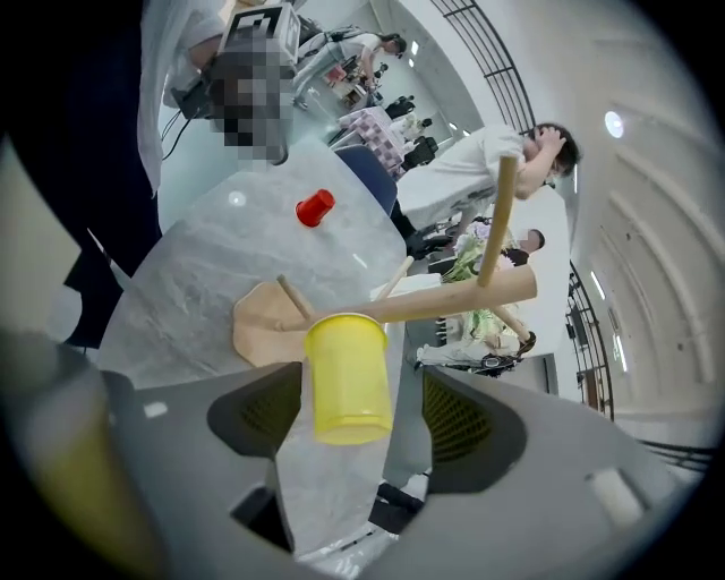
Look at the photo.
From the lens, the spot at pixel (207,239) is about 22.2 centimeters away.
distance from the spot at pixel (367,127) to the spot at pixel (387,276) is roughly 146.2 centimeters
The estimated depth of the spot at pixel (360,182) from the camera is 65.8 centimeters.
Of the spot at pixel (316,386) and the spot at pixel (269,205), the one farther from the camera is the spot at pixel (269,205).
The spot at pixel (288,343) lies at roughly 28.6 centimeters from the camera.
